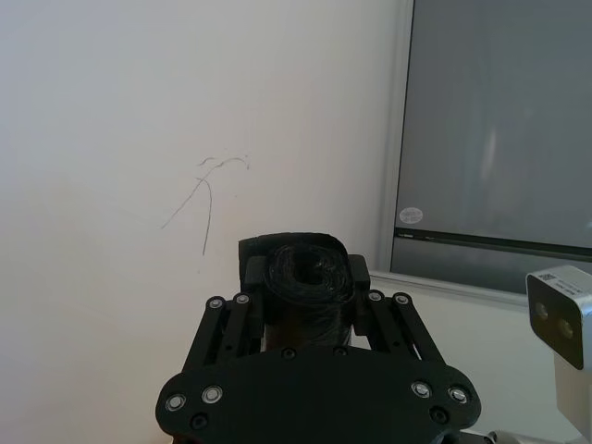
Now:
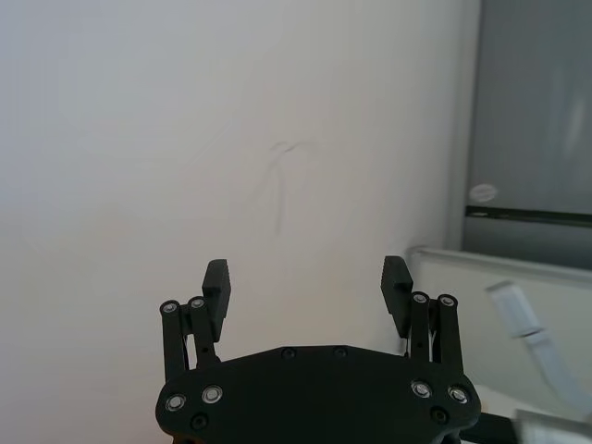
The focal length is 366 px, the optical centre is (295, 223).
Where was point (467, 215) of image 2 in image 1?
[396, 236]
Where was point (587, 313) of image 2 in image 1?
[499, 330]
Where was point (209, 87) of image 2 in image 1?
[130, 93]
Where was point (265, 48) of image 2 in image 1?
[195, 58]
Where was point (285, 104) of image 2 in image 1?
[215, 118]
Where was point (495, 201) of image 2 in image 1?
[421, 223]
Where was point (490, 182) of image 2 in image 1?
[417, 206]
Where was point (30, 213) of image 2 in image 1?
out of view
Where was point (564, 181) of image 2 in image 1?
[480, 208]
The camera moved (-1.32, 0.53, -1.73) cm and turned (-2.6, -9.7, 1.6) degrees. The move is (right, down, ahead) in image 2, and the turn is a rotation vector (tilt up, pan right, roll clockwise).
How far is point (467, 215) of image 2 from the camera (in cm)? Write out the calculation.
Match in image 1: (396, 236)
Lens distortion: small
Corrected for the turn = (396, 236) rotated by (2.6, 9.7, -1.6) degrees = (467, 216)
Parallax in y = 216 - 215 = 1 px, too small to triangulate
Estimated depth ≈ 118.3 cm
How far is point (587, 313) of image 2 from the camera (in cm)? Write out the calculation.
Match in image 1: (499, 330)
Lens distortion: small
Corrected for the turn = (499, 330) rotated by (2.6, 9.7, -1.6) degrees = (589, 317)
Parallax in y = 317 - 313 = 4 px, too small to triangulate
Estimated depth ≈ 80.7 cm
